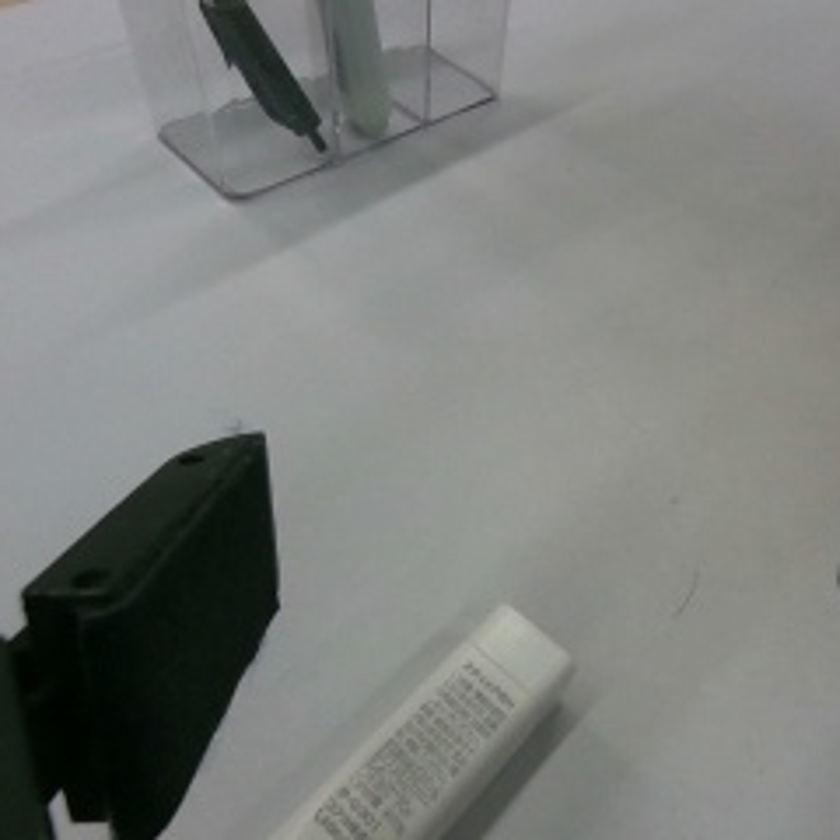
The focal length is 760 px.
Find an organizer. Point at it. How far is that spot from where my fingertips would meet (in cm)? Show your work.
Where the fingertips would meet: at (564, 471), depth ≈ 11.4 cm
Organizer: at (390, 61), depth ≈ 26.5 cm
Ahead = object depth - fingertip depth = 26.5 - 11.4 = 15.1 cm
Right of the fingertips ≈ -4.8 cm
Down from the fingertips ≈ -13.3 cm
Distance = sqrt(ahead^2 + right^2 + down^2) = sqrt(15.1^2 + (-4.8)^2 + (-13.3)^2) = 20.7 cm
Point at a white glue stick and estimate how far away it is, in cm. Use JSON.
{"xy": [400, 792], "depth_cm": 12.9}
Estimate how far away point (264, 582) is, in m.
0.091
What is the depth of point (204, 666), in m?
0.076
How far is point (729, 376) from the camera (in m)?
0.227
